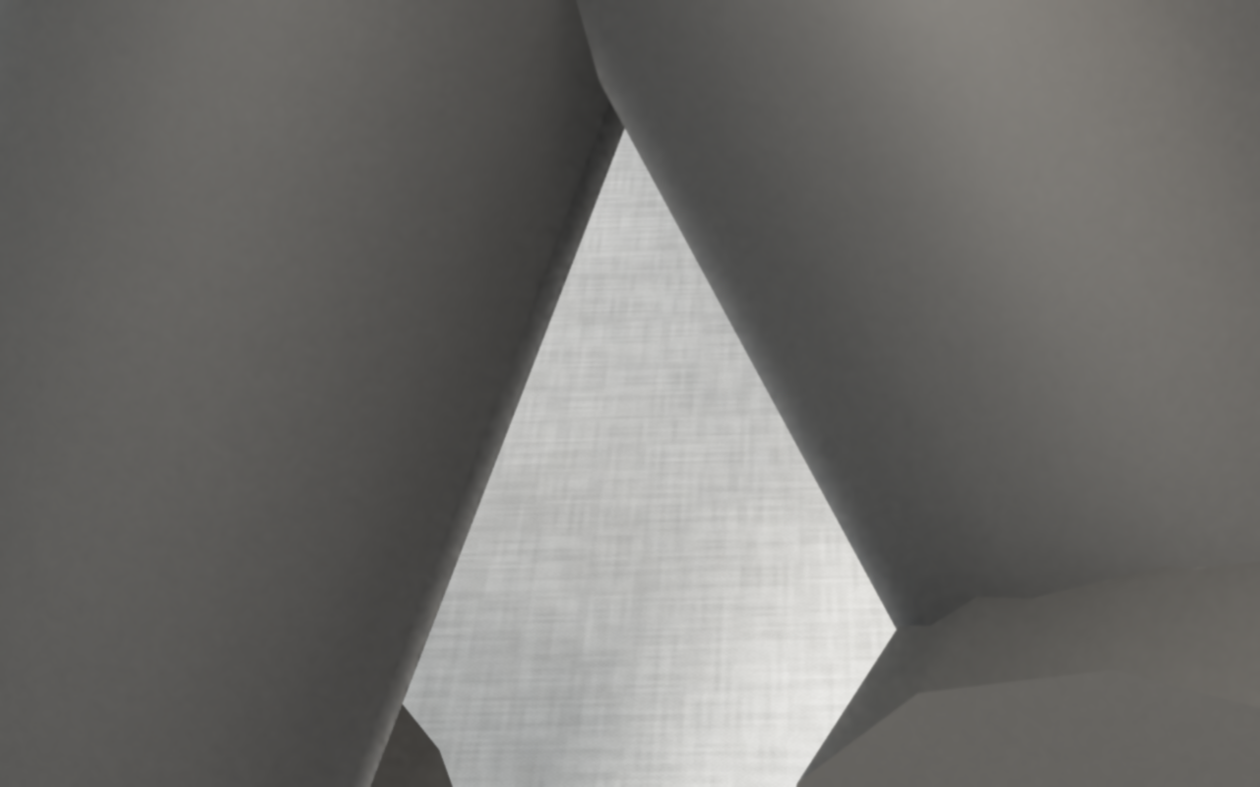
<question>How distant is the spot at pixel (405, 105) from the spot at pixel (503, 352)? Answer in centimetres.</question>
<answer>4.2 centimeters</answer>
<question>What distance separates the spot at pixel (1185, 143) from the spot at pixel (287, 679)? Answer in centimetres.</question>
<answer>12.7 centimeters</answer>
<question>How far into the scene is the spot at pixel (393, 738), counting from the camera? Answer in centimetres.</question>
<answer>36.7 centimeters</answer>
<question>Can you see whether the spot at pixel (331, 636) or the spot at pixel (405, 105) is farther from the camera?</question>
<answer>the spot at pixel (331, 636)</answer>
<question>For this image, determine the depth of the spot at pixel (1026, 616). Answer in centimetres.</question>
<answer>24.8 centimeters</answer>
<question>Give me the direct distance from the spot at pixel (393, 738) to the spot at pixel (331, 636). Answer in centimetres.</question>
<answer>7.9 centimeters</answer>
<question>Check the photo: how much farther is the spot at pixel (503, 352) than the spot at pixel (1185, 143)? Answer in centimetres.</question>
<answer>4.9 centimeters</answer>
